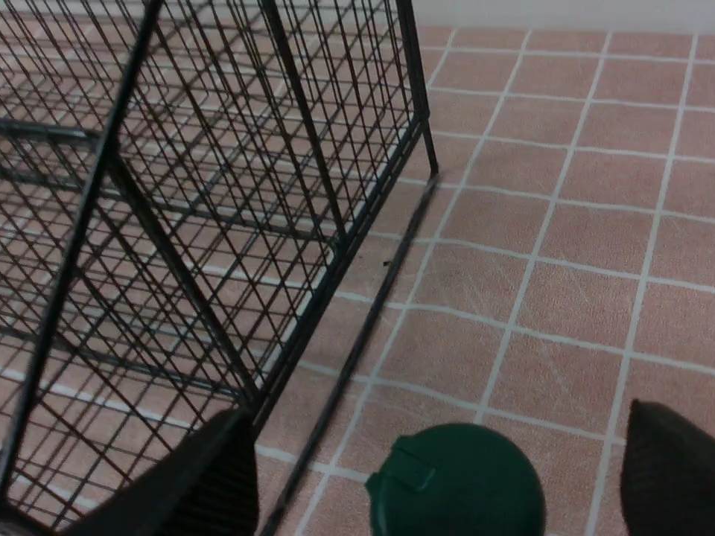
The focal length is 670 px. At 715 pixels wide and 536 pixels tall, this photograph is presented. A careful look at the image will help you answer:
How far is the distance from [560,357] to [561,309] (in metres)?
0.026

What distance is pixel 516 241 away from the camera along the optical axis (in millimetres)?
324

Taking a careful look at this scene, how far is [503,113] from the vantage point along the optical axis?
1.300 ft

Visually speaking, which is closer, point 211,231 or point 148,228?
point 148,228

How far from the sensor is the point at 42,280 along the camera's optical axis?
1.247 ft

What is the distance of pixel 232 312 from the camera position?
32.9 centimetres

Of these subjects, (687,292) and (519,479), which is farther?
(687,292)

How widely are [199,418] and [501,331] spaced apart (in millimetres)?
131

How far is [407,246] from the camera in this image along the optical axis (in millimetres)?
338

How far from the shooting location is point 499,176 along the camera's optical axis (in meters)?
0.359

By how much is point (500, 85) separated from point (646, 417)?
13.55 inches

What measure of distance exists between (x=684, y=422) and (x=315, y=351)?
0.217 m

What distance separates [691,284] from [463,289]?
0.327ft

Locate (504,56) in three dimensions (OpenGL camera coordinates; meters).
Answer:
(0.096, 0.138, -0.437)

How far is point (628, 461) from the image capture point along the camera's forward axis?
0.362 feet

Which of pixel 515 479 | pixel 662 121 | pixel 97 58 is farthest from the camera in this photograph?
pixel 97 58

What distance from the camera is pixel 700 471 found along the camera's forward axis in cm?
8.6

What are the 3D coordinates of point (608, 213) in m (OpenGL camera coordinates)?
(0.123, 0.027, -0.324)

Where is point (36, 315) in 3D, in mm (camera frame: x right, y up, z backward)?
(-161, -24, -357)

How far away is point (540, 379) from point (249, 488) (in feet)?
0.592

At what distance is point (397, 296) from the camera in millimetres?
317

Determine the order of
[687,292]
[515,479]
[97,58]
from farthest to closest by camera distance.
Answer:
1. [97,58]
2. [687,292]
3. [515,479]

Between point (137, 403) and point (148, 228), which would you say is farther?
point (137, 403)
